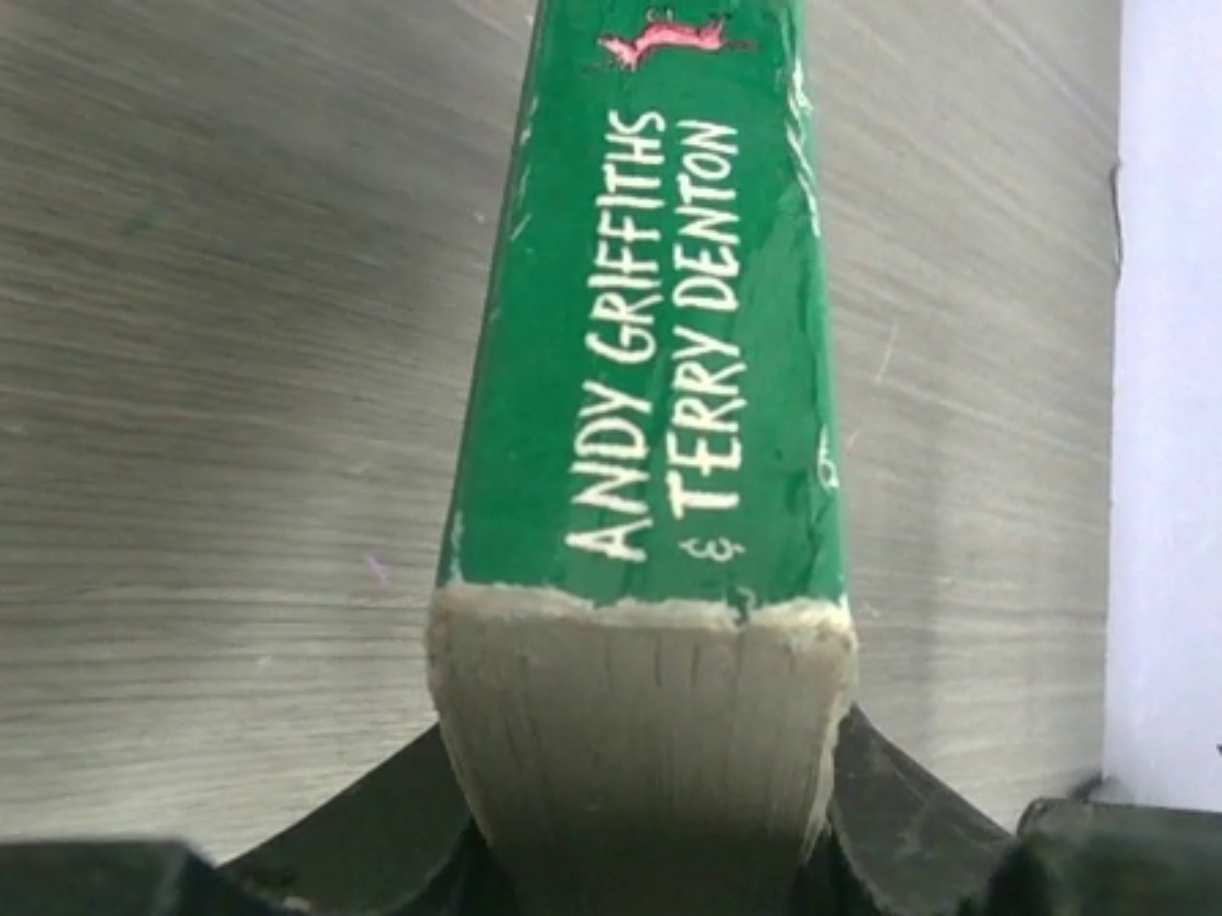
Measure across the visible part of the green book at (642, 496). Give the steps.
Physical size ≈ 2.4 cm
Edges: (455, 496), (837, 496)
Size in pixels = 837 - 455 = 382 px
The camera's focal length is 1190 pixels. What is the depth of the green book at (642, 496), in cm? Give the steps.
Depth = focal length * physical size / size in pixels = 1190 * 2.4 / 382 = 7.5 cm
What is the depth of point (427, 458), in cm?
27.7
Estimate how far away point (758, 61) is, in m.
0.101
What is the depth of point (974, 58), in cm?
50.2
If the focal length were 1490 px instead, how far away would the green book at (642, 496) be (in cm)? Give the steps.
Depth = focal length * physical size / size in pixels = 1490 * 2.4 / 382 = 9.4 cm
